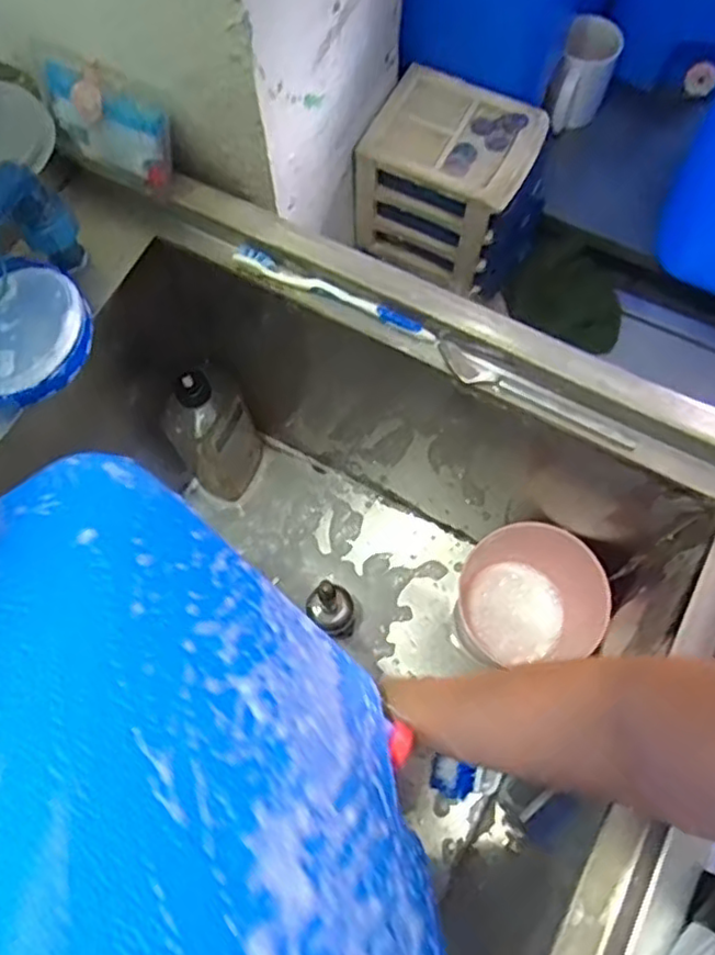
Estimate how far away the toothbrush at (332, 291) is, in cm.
57.0
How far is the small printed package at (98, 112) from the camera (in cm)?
55.9
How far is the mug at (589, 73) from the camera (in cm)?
85.3
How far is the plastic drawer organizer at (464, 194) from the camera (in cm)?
78.1
